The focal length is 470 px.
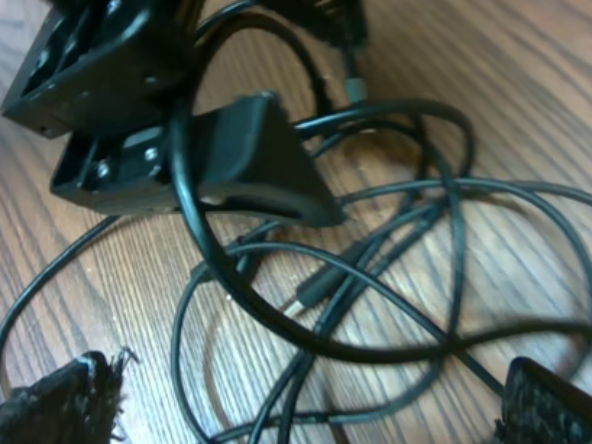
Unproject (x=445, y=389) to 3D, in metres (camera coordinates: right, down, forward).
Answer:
(0.061, 0.069, 0.192)

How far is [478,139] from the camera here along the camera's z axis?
0.211m

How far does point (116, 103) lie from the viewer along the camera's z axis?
11.6cm

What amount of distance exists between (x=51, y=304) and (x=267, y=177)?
0.211 metres

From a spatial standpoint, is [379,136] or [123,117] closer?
[123,117]

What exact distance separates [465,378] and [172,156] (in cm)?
14.9

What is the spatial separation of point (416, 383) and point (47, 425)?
15.7 cm

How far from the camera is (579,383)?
0.177 metres

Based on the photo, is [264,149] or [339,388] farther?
[339,388]

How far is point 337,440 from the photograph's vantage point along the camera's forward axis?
202 millimetres

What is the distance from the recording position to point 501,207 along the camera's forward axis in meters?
0.201

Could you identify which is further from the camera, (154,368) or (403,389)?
(154,368)

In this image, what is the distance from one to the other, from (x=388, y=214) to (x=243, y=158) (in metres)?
0.126

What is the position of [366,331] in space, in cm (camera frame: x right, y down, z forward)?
(3.2, 4.8, 20.8)

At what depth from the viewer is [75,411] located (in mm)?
78

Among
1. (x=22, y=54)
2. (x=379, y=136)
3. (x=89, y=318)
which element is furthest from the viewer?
(x=22, y=54)

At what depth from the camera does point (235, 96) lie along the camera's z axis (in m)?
0.261

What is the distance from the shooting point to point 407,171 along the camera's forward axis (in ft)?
0.717

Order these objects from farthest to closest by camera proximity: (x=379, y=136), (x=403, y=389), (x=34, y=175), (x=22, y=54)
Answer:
(x=22, y=54) → (x=34, y=175) → (x=379, y=136) → (x=403, y=389)

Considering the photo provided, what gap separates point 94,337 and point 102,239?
0.053 meters

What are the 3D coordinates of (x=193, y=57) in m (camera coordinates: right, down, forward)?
(-0.023, -0.037, 0.104)

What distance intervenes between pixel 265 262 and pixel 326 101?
0.285 ft

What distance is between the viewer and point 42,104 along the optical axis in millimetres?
122
